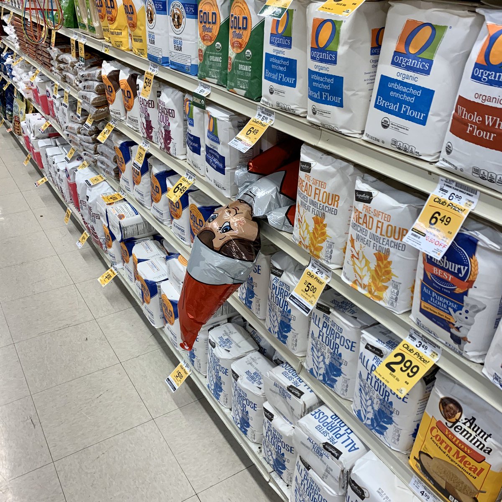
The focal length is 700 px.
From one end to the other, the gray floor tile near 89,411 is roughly 0.3m.
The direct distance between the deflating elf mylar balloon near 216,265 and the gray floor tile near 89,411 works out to 0.9m.
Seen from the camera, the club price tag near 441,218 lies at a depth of 1.1m.
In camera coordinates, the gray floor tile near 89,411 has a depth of 2.2m.
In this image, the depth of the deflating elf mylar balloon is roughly 1.5m.
